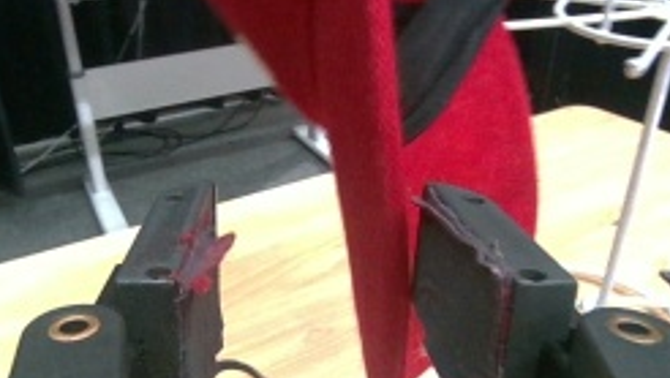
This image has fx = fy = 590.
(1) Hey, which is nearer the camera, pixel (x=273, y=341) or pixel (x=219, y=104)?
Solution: pixel (x=273, y=341)
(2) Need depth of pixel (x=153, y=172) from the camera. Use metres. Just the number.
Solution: 1.89
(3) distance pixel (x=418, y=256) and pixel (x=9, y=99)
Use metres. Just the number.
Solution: 2.11
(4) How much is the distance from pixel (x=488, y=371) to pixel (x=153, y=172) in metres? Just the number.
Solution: 1.91
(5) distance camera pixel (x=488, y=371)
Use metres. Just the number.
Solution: 0.08
